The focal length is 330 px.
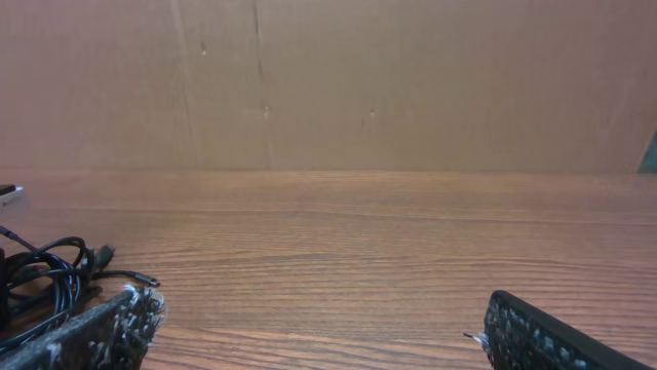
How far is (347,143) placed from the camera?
0.62 meters

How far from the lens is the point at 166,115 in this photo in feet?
2.06

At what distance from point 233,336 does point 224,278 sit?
0.08m

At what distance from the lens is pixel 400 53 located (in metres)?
0.54

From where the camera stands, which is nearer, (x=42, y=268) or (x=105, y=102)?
(x=42, y=268)

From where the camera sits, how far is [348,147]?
2.032ft

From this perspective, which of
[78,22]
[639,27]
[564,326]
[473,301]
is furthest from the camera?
[78,22]

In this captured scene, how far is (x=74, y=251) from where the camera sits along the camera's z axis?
0.43 metres

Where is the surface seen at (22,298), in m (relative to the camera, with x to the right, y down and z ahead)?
(-0.324, 0.123, 0.353)

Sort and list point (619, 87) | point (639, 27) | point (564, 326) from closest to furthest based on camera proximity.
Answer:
1. point (564, 326)
2. point (639, 27)
3. point (619, 87)

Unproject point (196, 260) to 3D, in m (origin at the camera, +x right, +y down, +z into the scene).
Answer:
(-0.158, 0.094, 0.406)

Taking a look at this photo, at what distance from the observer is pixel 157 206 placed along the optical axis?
0.53 meters

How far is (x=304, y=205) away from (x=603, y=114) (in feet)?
1.70

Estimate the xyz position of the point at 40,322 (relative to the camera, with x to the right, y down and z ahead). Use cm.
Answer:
(-27.9, 13.5, 32.3)

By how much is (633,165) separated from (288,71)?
2.058 ft

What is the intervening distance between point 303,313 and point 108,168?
586mm

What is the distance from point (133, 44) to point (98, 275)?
410 millimetres

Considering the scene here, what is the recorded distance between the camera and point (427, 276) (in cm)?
36.6

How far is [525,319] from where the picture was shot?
7.9cm

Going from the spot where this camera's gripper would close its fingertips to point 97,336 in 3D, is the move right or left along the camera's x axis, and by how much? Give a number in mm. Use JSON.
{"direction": "left", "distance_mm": 48}

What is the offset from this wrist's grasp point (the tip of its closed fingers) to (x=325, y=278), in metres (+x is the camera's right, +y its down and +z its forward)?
(0.000, 0.070, 0.275)

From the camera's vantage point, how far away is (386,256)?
400mm

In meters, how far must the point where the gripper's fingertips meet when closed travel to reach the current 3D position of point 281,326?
0.24

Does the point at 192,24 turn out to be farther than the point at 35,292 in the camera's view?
Yes

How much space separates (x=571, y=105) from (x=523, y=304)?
0.61 m

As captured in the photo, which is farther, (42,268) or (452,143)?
(452,143)

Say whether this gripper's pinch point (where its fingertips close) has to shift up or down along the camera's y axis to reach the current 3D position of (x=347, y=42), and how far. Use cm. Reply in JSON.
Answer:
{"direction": "up", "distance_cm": 26.5}
